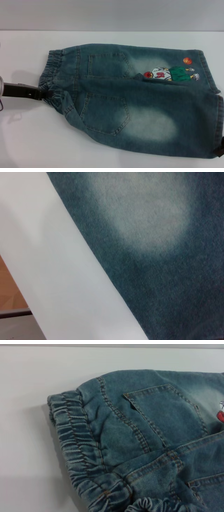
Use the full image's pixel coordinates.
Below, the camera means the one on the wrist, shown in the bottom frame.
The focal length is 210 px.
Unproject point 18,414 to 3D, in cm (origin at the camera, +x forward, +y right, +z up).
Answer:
(33.3, -14.1, 2.3)

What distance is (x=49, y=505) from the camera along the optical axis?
0.908 ft

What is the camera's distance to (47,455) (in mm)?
312

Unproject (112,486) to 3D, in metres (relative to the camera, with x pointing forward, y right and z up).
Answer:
(0.283, 0.003, -0.077)

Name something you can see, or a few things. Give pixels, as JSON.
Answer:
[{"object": "gathered band", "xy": [75, 449]}]

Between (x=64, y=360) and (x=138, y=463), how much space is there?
0.241 m

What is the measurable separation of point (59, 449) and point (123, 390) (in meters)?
0.167

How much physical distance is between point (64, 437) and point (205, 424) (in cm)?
27.5

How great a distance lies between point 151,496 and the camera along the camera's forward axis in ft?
0.960

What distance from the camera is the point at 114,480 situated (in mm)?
290

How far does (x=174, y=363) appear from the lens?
504mm

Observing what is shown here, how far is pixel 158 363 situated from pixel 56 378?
0.236 meters

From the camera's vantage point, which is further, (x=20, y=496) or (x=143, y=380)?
(x=143, y=380)

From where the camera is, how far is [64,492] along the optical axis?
29.1cm

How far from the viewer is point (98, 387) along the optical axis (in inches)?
15.12

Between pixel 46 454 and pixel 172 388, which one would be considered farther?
pixel 172 388

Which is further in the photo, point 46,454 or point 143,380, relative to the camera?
point 143,380
